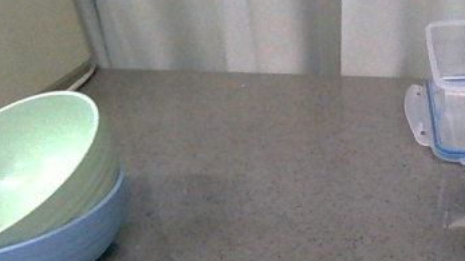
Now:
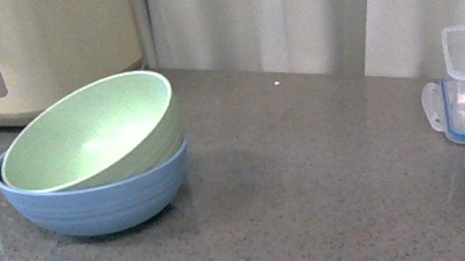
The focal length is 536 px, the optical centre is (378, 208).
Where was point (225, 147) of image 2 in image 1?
[180, 169]
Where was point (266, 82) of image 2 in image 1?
[230, 85]
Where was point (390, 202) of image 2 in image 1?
[369, 240]
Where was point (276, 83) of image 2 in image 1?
[242, 86]
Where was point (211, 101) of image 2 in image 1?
[167, 109]
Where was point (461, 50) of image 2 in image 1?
[448, 46]
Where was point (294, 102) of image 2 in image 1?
[261, 109]
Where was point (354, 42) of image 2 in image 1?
[328, 38]
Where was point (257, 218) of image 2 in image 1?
out of view
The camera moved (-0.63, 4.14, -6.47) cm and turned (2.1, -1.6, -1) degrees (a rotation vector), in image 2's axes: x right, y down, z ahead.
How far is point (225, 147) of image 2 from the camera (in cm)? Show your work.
In image 1: (180, 169)
Lens distortion: small
Corrected for the turn = (180, 169) rotated by (-2.1, 1.6, 1) degrees = (198, 186)
Disparity in y = 186 − 147 = 39 px
Pixels from centre = 186 − 208 = -22 px
Depth = (focal length × move down − pixels from centre × move ahead) ÷ disparity = (536 × 4.14 − (-22) × (-6.47)) ÷ 39 = (2219.04 − 142.34) ÷ 39 = 2076.7 ÷ 39 = 53.2 cm
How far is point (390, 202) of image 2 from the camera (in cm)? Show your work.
In image 1: (369, 240)
Lens distortion: small
Corrected for the turn = (369, 240) rotated by (-2.1, 1.6, 1) degrees = (383, 260)
Disparity in y = 260 − 202 = 58 px
Pixels from centre = 260 − 208 = 52 px
Depth = (focal length × move down − pixels from centre × move ahead) ÷ disparity = (536 × 4.14 − 52 × (-6.47)) ÷ 58 = (2219.04 − (-336.44)) ÷ 58 = 2555.48 ÷ 58 = 44.1 cm
